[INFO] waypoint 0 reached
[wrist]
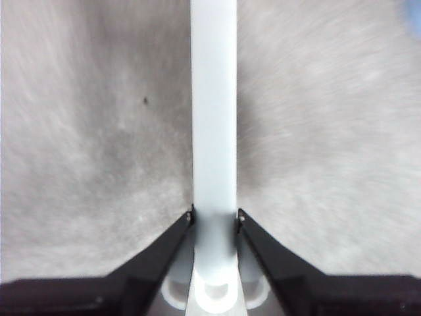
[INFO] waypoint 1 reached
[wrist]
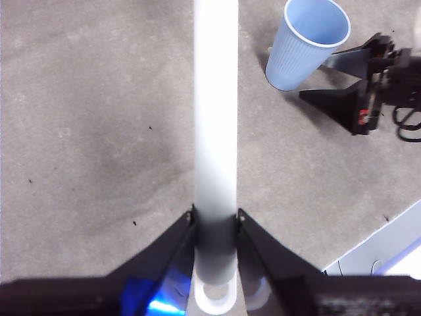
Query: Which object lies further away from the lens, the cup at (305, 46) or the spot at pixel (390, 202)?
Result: The farther one is the spot at pixel (390, 202).
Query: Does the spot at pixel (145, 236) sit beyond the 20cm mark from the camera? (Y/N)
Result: Y
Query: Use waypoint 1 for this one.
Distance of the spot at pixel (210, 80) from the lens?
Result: Somewhere near 11.3cm.
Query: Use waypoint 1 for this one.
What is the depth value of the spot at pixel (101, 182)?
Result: About 34.4cm from the camera.
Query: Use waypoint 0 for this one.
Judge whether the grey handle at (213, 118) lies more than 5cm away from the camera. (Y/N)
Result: Y
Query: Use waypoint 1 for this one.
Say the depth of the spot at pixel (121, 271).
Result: Roughly 8.1cm.
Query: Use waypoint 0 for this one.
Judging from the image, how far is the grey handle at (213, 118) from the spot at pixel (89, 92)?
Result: My estimate is 10.8cm.
